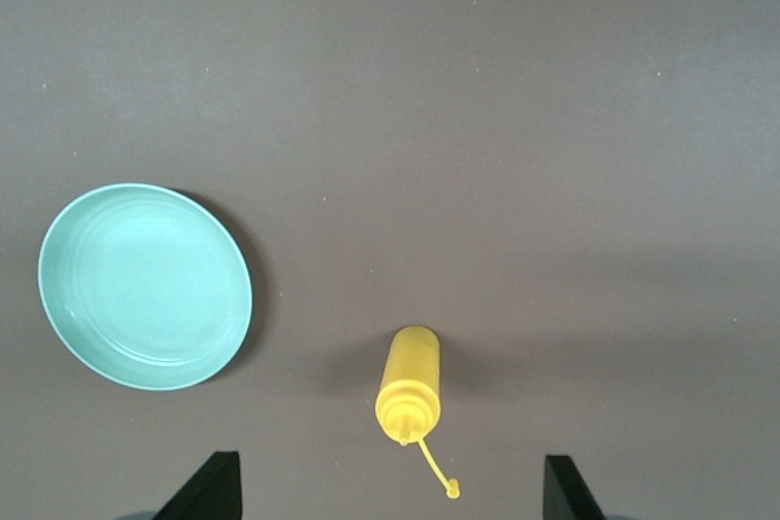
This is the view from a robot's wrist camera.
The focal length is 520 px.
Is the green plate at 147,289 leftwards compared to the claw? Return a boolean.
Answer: True
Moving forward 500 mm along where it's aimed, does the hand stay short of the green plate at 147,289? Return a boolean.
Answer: False
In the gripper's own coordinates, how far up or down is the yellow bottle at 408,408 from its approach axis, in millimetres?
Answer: 56 mm down
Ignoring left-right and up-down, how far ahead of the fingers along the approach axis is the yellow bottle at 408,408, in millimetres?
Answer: 198 mm
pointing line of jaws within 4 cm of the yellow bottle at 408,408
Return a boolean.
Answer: False
